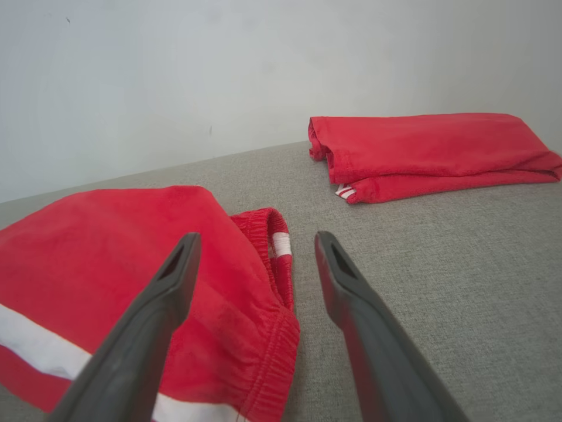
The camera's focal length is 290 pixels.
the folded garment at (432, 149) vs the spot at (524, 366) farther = folded garment at (432, 149)
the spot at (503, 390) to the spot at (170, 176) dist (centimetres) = 38.9
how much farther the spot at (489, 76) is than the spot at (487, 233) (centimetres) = 30.0
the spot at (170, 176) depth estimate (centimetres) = 39.3
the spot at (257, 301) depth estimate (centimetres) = 15.4
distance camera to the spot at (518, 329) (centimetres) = 16.1
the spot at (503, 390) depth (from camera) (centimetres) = 14.1
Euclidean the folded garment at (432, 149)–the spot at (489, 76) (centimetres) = 38.0
